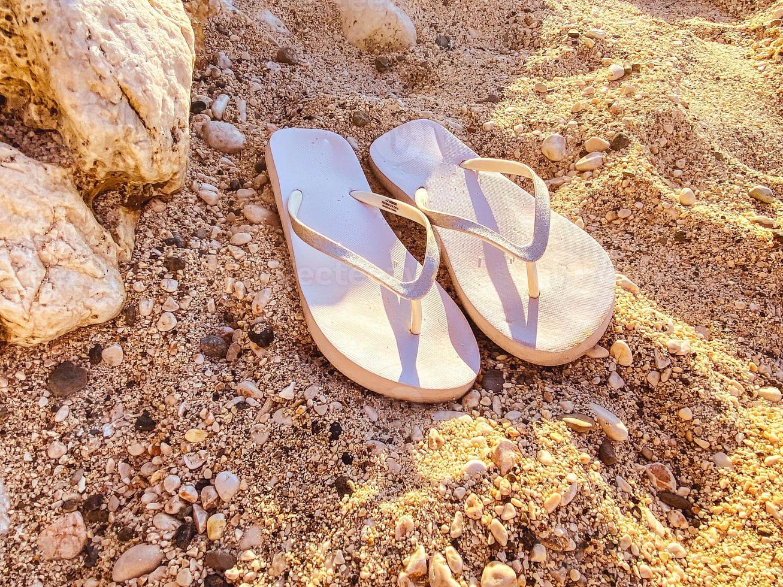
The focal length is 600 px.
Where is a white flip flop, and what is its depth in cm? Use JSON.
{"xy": [367, 276], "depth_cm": 43.2}
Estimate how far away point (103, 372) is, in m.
0.389
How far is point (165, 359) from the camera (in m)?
0.399
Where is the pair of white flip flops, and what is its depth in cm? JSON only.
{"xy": [461, 232], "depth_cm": 45.6}
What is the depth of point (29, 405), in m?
0.370
